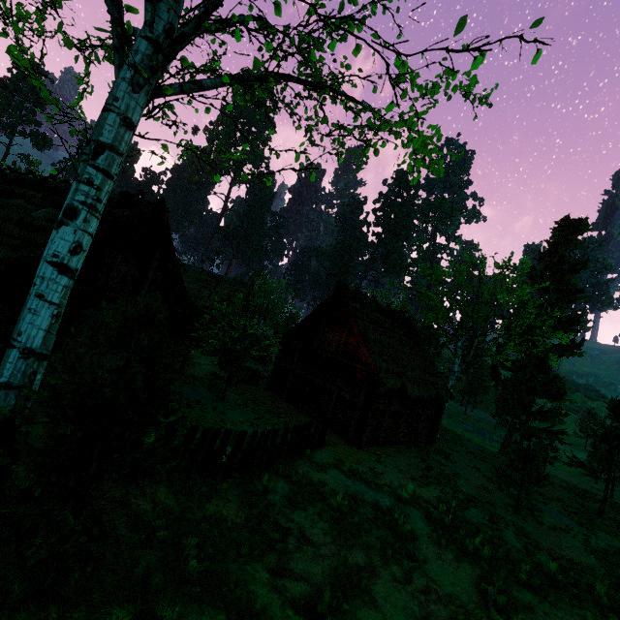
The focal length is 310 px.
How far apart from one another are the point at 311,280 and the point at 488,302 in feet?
158

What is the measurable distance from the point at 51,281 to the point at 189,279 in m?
31.1

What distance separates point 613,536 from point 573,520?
5.13 feet

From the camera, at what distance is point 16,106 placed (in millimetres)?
53438

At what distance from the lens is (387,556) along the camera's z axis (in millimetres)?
7516

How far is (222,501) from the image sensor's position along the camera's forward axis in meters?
7.13

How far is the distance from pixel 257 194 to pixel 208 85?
66.2m

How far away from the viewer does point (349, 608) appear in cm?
568

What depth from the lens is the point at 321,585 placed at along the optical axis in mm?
6012

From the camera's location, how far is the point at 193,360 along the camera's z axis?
23.1 metres

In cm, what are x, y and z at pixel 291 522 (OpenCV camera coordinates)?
(-47, 525, 765)

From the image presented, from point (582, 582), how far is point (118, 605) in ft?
37.4

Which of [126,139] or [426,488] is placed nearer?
[126,139]

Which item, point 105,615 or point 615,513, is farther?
point 615,513

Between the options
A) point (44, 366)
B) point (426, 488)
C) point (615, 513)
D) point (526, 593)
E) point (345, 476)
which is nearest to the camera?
point (44, 366)

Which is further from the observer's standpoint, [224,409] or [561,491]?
[561,491]

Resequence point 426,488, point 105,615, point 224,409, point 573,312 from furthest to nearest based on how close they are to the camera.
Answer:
1. point 573,312
2. point 224,409
3. point 426,488
4. point 105,615

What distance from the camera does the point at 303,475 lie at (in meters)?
9.92

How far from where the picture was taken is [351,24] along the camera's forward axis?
4480mm

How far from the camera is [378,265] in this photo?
7144 centimetres

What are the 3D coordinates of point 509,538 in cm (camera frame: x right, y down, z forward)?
(672, 770, 1047)

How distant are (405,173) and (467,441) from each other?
184 feet

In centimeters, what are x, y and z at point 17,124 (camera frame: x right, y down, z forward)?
(-5041, -3202, 5350)
